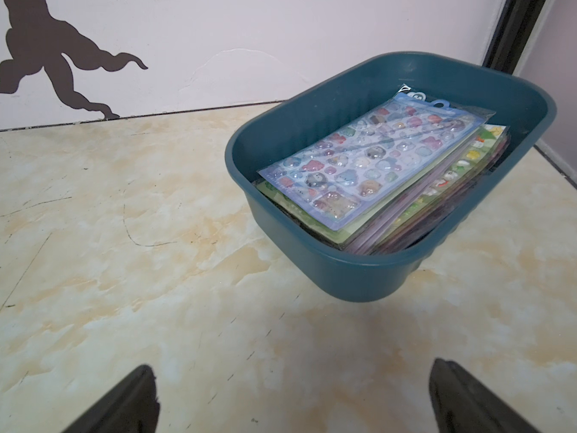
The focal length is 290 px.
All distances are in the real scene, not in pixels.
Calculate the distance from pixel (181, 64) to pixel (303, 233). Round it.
36 centimetres
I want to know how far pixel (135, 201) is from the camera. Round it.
30 centimetres
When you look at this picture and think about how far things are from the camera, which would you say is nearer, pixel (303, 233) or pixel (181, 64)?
pixel (303, 233)
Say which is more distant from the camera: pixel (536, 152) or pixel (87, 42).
pixel (87, 42)
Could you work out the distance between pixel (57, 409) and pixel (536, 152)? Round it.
44 centimetres
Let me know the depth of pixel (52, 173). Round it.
34 centimetres
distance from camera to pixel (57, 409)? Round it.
17 centimetres
